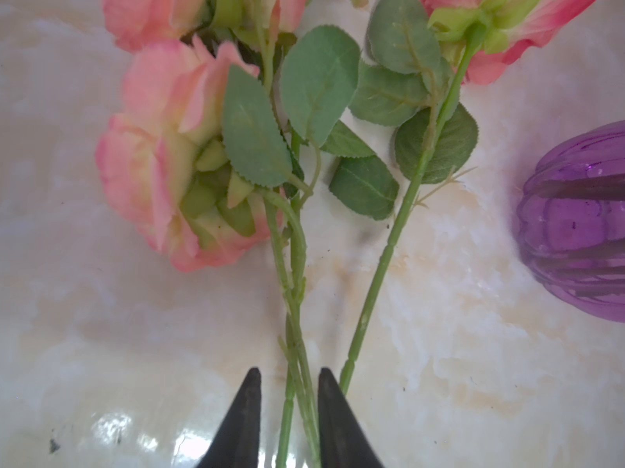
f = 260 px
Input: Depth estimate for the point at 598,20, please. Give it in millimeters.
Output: 219 millimetres
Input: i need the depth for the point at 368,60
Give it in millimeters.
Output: 158 millimetres
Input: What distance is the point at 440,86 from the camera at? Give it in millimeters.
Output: 146 millimetres
